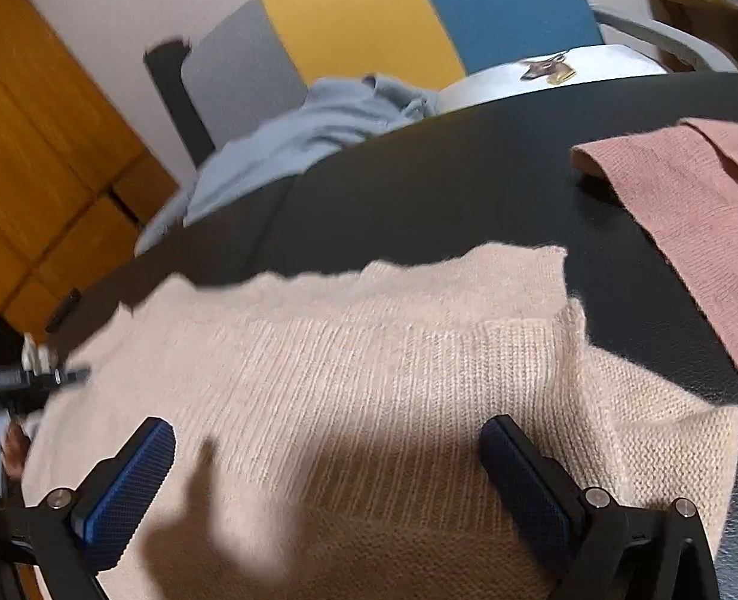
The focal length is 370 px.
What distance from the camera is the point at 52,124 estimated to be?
34.98 inches

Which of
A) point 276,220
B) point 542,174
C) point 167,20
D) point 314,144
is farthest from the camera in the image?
point 167,20

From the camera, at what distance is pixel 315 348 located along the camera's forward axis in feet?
0.597

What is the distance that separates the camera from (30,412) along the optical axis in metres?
0.267

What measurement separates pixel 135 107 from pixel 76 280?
0.792 metres

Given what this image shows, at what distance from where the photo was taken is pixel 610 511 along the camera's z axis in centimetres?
5.7

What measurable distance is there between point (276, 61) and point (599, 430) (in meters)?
1.047

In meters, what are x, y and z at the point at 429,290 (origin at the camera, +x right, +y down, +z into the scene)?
(0.032, -0.005, 0.192)

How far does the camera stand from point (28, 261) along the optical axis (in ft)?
2.675

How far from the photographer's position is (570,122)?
245 millimetres

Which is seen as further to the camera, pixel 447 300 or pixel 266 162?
pixel 266 162

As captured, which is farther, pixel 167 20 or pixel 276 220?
pixel 167 20

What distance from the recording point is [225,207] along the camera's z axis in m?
0.492

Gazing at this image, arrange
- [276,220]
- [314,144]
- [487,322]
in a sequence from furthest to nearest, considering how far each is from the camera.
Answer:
[314,144], [276,220], [487,322]

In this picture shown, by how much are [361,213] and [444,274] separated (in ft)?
0.380

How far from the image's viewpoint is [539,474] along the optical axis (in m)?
0.076

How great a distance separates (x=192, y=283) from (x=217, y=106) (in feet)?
2.898

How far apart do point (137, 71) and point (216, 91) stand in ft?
1.779

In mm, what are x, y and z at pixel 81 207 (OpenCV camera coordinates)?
(-1047, -355, 1018)

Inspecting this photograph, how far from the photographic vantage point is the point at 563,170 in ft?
0.692

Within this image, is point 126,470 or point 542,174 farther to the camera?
point 542,174

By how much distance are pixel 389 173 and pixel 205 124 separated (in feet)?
3.272

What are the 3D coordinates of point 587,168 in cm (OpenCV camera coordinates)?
(13.7, -8.1, 18.8)
